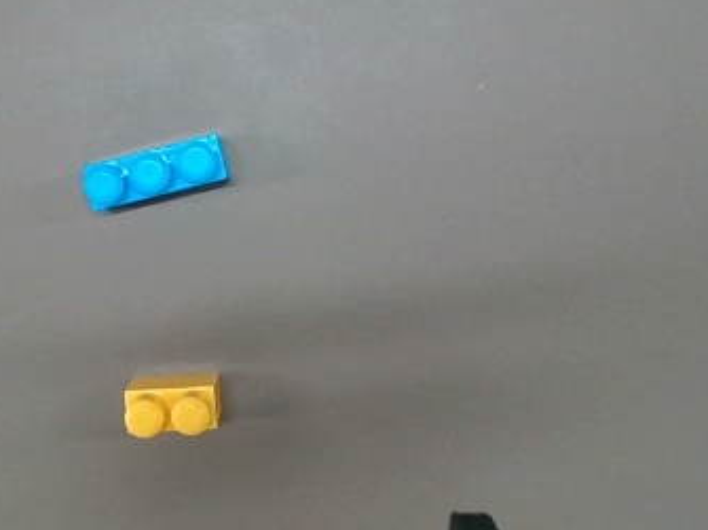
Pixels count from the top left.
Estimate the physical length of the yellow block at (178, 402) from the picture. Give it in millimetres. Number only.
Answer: 63
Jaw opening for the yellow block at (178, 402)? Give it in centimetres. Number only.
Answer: 3.8
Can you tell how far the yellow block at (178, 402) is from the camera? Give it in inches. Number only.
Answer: 21.8
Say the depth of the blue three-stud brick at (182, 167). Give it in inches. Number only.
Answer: 21.4
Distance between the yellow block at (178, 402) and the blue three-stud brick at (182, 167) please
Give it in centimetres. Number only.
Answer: 15.8
